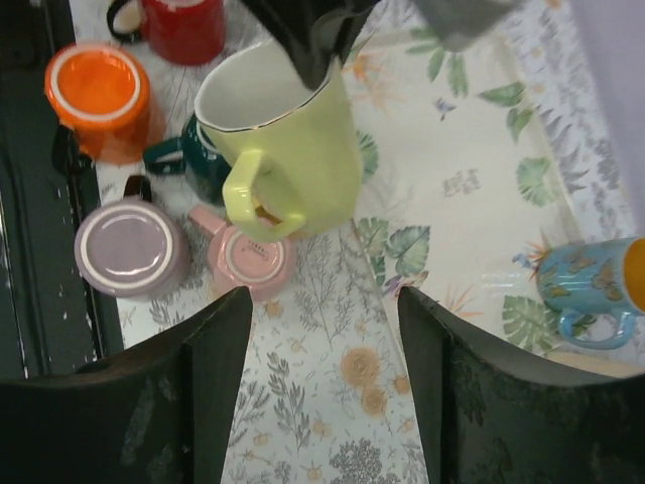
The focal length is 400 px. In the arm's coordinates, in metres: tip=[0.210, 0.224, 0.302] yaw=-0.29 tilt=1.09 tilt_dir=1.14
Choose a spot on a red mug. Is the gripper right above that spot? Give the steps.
Red mug: at (184, 30)
Spot straight below the gripper: (254, 316)
Gap right in the picture ≈ -0.083 m
Gap up in the picture ≈ 0.279 m
Picture right, in the arm's axes = (cos(yaw), sin(yaw)) = (cos(-0.29), sin(-0.29)) = (0.958, -0.286)
Picture up, in the arm's axes = (-sin(yaw), cos(yaw)) = (0.286, 0.958)
Move = gap right × picture right + gap up × picture up = -0.083 × (0.958, -0.286) + 0.279 × (0.286, 0.958) = (0.000, 0.291) m
Goal = tip + move = (0.210, 0.224) + (0.000, 0.291) = (0.210, 0.515) m
Length of the move = √(0.000² + 0.291²) = 0.291 m
Lined up (within 0.02 m)? 0.291 ≥ 0.02, so no
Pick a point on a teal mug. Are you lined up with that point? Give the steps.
Teal mug: at (188, 153)
Spot straight below the gripper: (254, 316)
Gap right in the picture ≈ -0.068 m
Gap up in the picture ≈ 0.135 m
Picture right, in the arm's axes = (cos(yaw), sin(yaw)) = (cos(-0.29), sin(-0.29)) = (0.958, -0.286)
Picture up, in the arm's axes = (-sin(yaw), cos(yaw)) = (0.286, 0.958)
Move = gap right × picture right + gap up × picture up = -0.068 × (0.958, -0.286) + 0.135 × (0.286, 0.958) = (-0.027, 0.149) m
Goal = tip + move = (0.210, 0.224) + (-0.027, 0.149) = (0.183, 0.373) m
Length of the move = √((-0.027)² + 0.149²) = 0.151 m
Lined up (within 0.02 m)? 0.151 ≥ 0.02, so no
